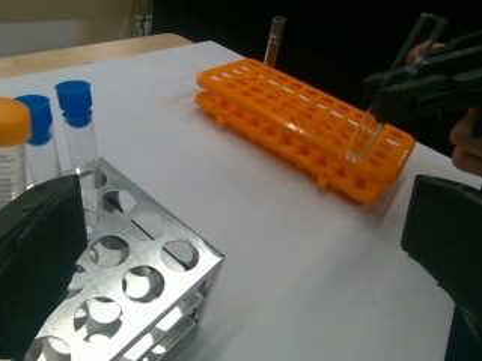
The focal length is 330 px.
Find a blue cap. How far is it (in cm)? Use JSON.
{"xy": [36, 101], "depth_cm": 14.3}
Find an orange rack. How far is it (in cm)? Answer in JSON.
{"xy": [279, 112], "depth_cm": 36.3}
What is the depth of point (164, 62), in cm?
51.6
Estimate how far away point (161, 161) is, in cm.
33.1
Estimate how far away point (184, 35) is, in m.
1.433
